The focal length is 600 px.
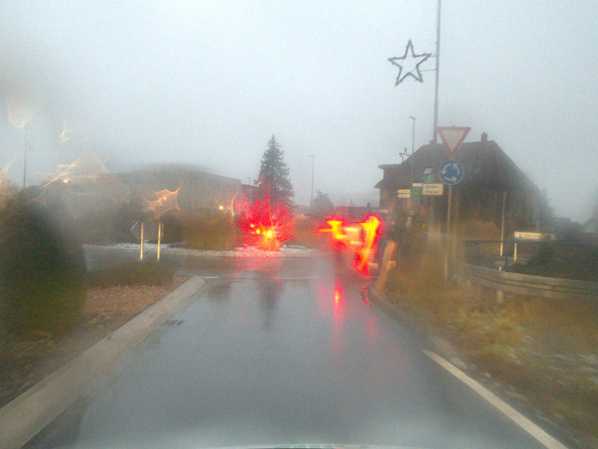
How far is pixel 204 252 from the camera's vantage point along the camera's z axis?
23320 millimetres

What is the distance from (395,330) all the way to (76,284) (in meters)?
4.53

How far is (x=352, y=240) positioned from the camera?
2125 cm

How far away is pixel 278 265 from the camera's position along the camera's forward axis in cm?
2558

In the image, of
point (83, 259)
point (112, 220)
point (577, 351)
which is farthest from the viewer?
point (112, 220)

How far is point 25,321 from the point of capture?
6786 mm

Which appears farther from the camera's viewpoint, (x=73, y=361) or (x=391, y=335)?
(x=391, y=335)

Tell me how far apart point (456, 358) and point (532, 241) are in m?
24.9

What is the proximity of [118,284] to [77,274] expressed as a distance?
481cm

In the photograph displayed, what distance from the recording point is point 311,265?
30.3 m

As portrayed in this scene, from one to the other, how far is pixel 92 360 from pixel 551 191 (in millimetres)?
27994

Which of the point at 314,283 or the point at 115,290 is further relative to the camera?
the point at 314,283

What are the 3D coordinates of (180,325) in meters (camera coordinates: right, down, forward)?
(-1.74, 1.41, 8.87)

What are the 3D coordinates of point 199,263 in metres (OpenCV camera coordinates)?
(-4.00, 1.50, 24.29)

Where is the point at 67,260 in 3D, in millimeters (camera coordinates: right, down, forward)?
(-2674, 396, 6930)

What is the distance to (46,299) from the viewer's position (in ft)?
22.2

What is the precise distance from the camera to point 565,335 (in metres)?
8.09

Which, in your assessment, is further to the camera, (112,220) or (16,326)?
(112,220)

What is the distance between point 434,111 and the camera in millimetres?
14715

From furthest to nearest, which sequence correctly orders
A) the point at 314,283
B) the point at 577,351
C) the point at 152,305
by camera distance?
the point at 314,283
the point at 152,305
the point at 577,351

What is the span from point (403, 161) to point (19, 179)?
1015 cm

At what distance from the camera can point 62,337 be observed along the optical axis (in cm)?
698

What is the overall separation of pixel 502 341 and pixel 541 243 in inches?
943
